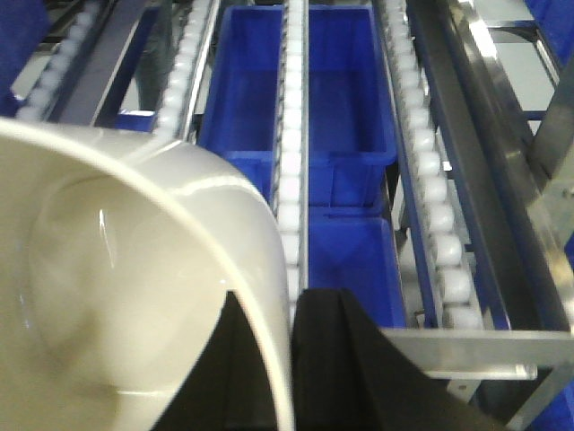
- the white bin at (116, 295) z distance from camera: 16.6 cm
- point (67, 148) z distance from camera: 8.3 cm
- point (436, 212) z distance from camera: 43.3 cm
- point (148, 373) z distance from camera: 16.4 cm
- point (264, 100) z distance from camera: 105.8 cm
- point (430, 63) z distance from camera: 61.2 cm
